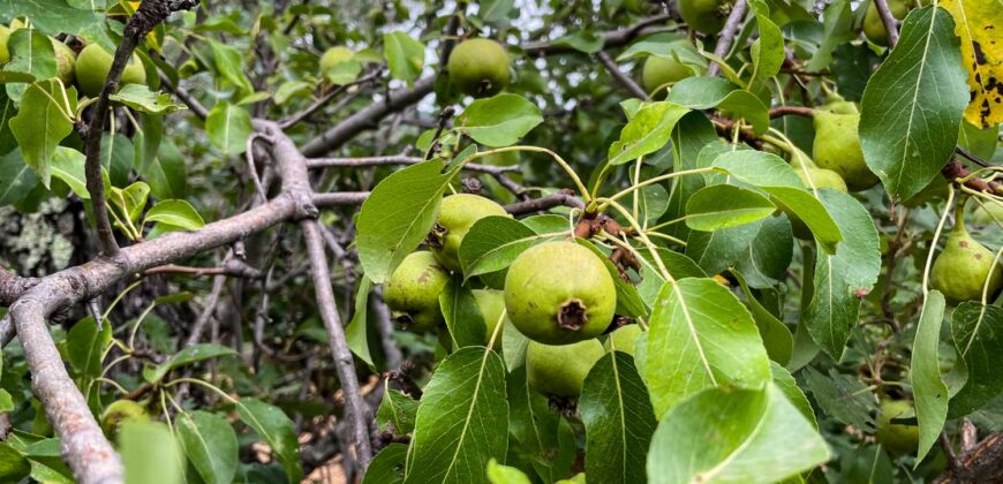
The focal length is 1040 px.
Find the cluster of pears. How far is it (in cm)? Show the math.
Location: (527, 297)
Opposite edges: (412, 254), (631, 346)
Apparent span = sqrt((631 - 412)^2 + (346 - 254)^2) = 238 px
Physical span ≈ 7.5 cm
Depth = focal length * physical span / apparent span = 1040 * 7.5 / 238 = 32.8 cm
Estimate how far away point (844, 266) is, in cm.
37.2
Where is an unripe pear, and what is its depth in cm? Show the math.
Location: (559, 293)
Opposite edges: (505, 280), (616, 307)
Apparent span = sqrt((616 - 505)^2 + (307 - 280)^2) = 114 px
Physical span ≈ 3.5 cm
Depth = focal length * physical span / apparent span = 1040 * 3.5 / 114 = 31.9 cm
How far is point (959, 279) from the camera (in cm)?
42.7
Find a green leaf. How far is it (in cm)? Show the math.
Location: (914, 104)
Opposite edges: (896, 198), (937, 7)
Apparent span = sqrt((937 - 896)^2 + (198 - 7)^2) = 195 px
Physical span ≈ 7.6 cm
Depth = focal length * physical span / apparent span = 1040 * 7.6 / 195 = 40.5 cm
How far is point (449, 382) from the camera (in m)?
0.35
